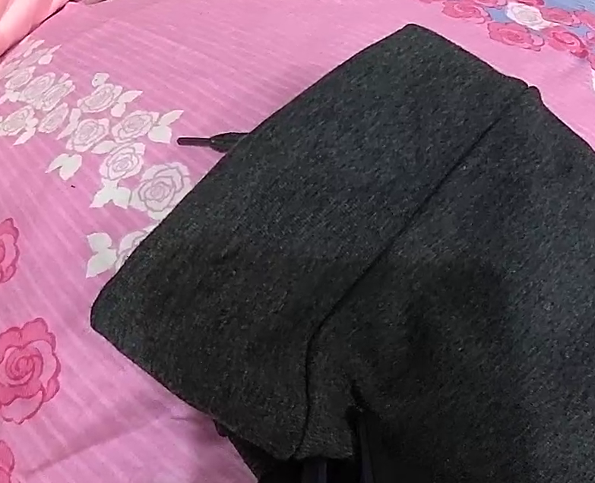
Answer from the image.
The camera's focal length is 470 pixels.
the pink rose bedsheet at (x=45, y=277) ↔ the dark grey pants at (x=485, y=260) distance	15 cm.
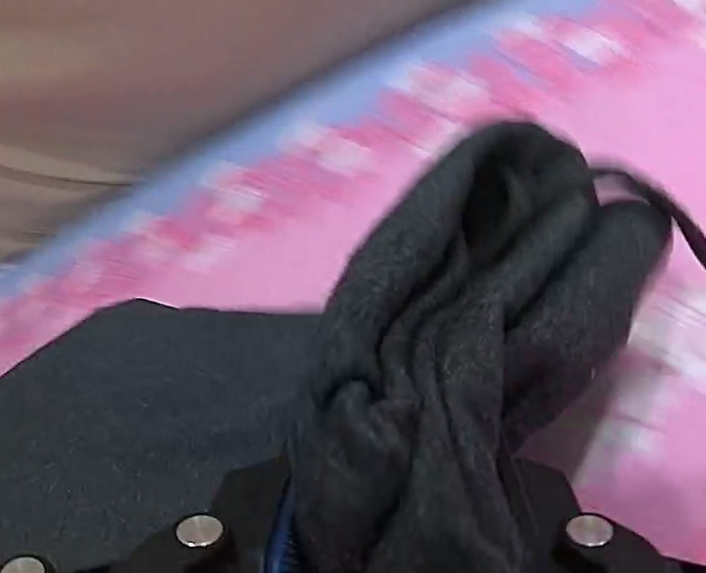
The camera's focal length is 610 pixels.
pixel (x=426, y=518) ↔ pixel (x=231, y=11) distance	46 cm.
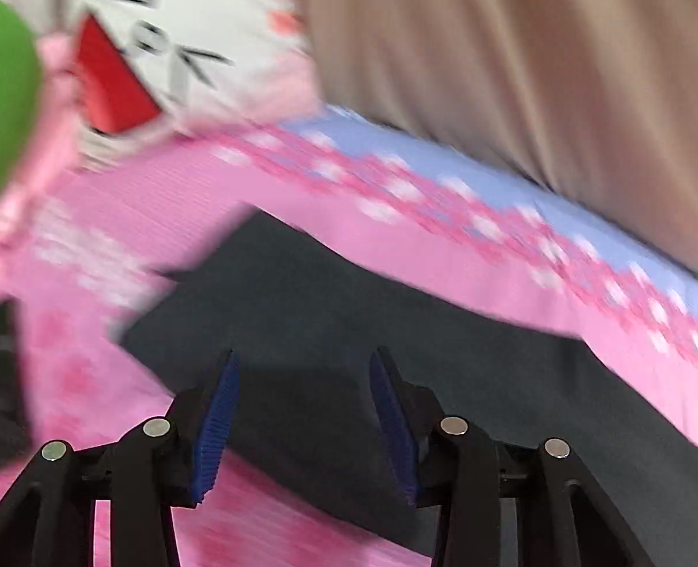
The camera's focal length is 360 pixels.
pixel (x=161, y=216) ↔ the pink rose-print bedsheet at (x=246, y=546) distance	30 cm.
